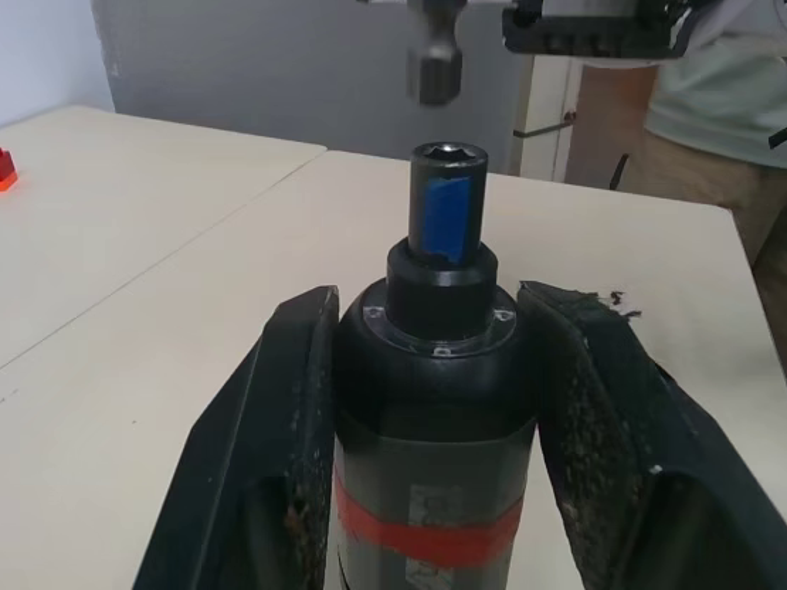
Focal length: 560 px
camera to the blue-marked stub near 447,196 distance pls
7.4 cm.
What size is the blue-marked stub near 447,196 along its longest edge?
1.1 cm.
